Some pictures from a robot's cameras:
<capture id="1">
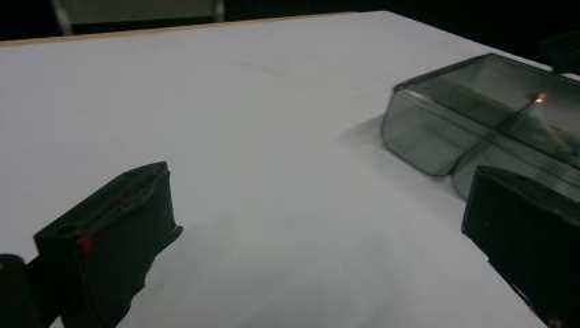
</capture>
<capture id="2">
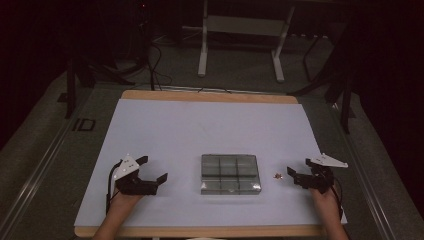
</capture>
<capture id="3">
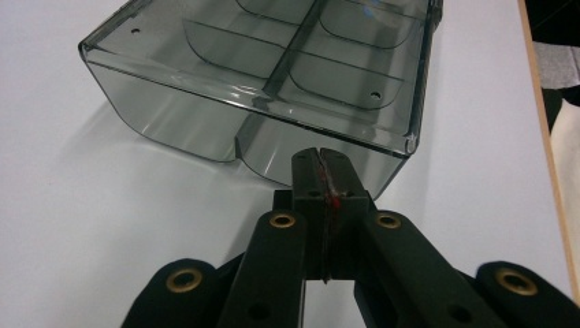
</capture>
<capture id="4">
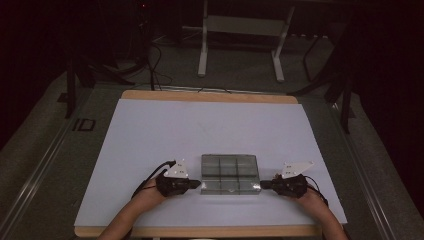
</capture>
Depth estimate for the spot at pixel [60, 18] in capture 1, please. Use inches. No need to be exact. 51 in
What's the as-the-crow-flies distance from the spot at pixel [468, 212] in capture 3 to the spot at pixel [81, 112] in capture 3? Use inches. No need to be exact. 8 in
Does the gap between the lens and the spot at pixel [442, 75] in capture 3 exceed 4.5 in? yes
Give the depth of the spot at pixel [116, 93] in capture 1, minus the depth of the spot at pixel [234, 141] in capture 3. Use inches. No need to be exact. 5 in
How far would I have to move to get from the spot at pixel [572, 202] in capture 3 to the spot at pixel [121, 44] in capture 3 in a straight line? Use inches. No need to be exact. 10 in
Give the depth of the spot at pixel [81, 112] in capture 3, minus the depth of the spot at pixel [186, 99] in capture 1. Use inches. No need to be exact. -4 in
